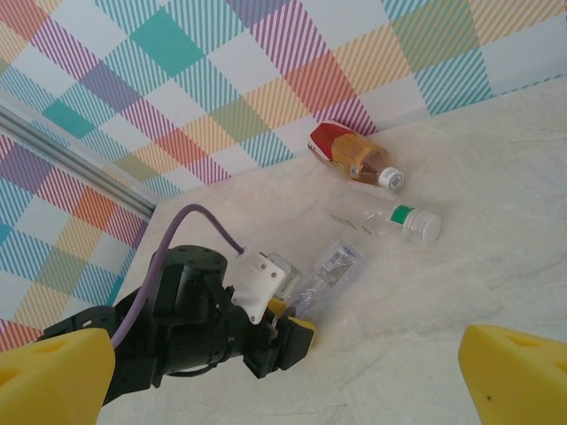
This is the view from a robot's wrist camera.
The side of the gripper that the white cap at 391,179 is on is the right.
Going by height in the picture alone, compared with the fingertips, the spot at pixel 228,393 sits lower.
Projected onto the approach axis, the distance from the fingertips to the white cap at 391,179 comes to 37.8 centimetres.
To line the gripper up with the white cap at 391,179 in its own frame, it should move 14.9 centimetres to the right and 9.4 centimetres down.
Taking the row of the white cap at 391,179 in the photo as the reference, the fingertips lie below it.
